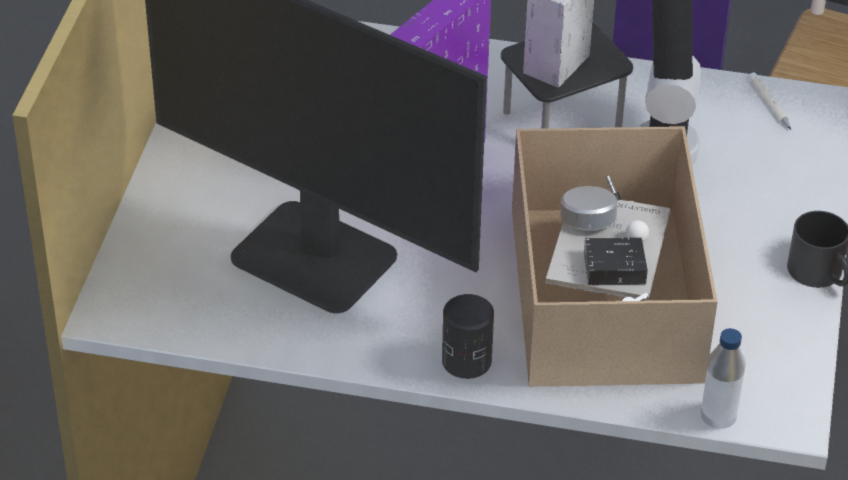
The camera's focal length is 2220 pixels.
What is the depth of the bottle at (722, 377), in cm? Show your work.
Actual size ~ 5.2 cm
Endpoints: (706, 375), (742, 381)
Apparent size = sqrt((742 - 706)**2 + (381 - 375)**2) = 36 px
Depth = focal length * actual size / apparent size = 2220 * 5.2 / 36 = 320.7 cm
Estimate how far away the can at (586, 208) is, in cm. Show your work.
Actual size ~ 8.2 cm
Endpoints: (561, 208), (616, 208)
Apparent size = 616 - 561 = 55 px
Depth = focal length * actual size / apparent size = 2220 * 8.2 / 55 = 331.0 cm
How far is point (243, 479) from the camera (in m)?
4.35
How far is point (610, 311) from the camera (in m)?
3.15
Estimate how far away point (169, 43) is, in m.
3.32
